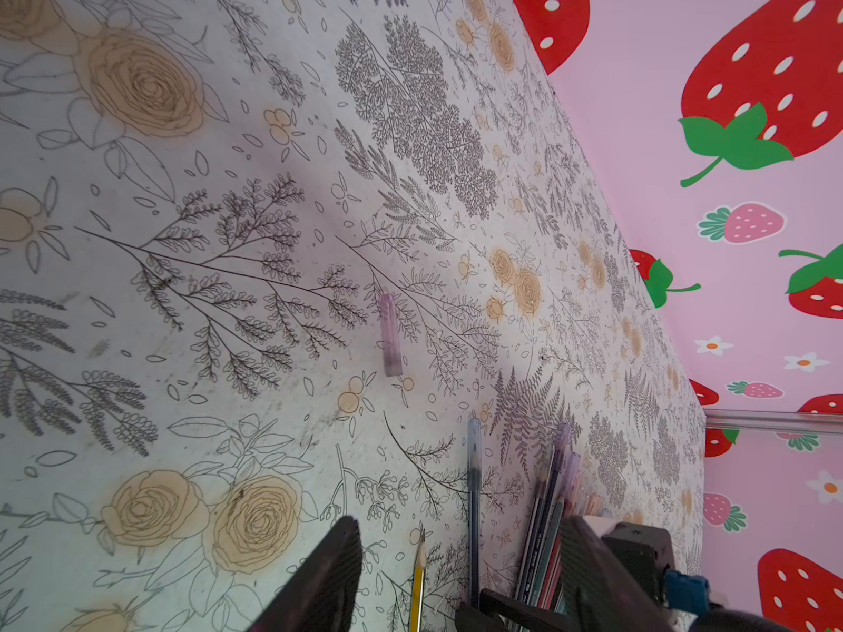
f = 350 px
gripper advance to level with the yellow pencil	7.5 centimetres
the yellow pencil in-plane fingertip correction	left: 2.6 centimetres, down: 12.7 centimetres
